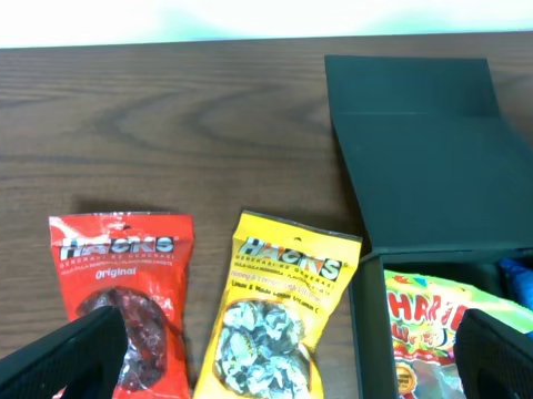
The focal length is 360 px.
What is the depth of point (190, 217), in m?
0.34
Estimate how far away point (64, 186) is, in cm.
33.8
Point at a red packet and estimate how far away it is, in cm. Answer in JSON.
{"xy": [121, 251], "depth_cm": 29.6}
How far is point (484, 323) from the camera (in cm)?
8.4
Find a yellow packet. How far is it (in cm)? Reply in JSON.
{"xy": [293, 259], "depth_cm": 30.6}
